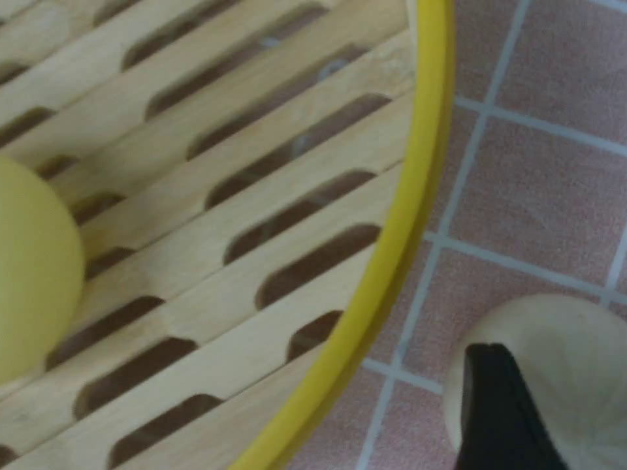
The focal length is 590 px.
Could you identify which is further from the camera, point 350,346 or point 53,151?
point 53,151

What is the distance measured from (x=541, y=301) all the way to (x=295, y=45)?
3.58 inches

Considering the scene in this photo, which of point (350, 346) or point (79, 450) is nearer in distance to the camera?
point (350, 346)

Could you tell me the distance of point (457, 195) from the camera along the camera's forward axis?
172 mm

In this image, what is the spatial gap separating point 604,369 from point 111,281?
12.4cm

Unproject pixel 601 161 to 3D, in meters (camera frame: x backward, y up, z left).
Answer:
(-0.164, 0.021, -0.081)

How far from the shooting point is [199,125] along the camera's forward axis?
0.530ft

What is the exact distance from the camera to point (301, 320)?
14.6 centimetres

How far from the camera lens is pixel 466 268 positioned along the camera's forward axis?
0.17 meters

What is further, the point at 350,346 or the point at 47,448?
the point at 47,448

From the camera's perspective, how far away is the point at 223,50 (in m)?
0.16

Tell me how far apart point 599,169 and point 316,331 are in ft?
0.30

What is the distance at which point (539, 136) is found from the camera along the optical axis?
169 mm

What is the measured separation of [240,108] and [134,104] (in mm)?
30

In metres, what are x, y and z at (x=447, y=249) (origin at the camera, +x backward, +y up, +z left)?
(-0.171, -0.004, -0.039)

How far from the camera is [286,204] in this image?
6.06 inches

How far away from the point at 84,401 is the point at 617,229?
15.1 cm

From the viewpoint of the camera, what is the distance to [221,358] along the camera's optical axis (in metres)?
0.15

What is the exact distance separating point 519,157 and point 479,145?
12 mm

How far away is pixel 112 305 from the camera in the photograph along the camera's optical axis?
0.16 meters

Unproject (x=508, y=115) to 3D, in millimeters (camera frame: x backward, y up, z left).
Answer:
(-172, 35, -57)
